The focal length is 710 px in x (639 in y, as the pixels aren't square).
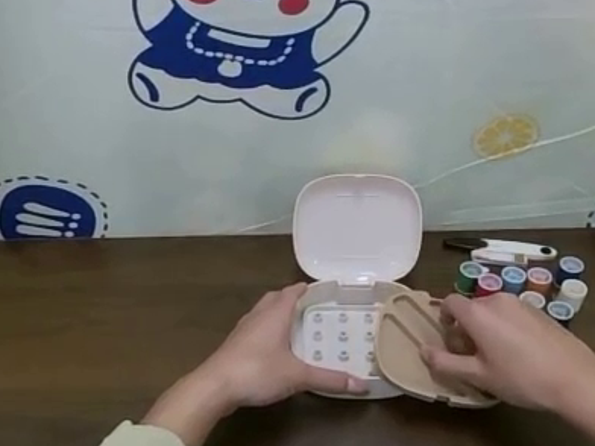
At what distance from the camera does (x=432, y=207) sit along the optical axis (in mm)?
727

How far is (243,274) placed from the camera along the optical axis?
0.735 metres

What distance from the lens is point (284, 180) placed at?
27.89 inches

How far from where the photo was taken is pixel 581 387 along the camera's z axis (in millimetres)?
474

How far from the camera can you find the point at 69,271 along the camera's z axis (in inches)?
30.13

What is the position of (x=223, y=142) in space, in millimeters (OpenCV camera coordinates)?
(-70, -84, 675)

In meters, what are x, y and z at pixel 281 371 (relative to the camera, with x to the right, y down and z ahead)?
(-0.011, 0.121, 0.532)

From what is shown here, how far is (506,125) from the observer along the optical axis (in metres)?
0.664

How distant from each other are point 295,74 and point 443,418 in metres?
0.347

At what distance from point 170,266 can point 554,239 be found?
0.425 m

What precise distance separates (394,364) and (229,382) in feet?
0.475

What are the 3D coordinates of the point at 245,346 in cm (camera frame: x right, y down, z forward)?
(-3.8, 10.1, 53.1)

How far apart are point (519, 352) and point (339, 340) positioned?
0.194 metres

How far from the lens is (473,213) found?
739mm

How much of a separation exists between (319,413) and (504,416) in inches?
6.06

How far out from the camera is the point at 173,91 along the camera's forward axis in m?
0.632

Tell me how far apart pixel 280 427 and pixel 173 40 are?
36.7 centimetres

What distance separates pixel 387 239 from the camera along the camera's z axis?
0.657 m
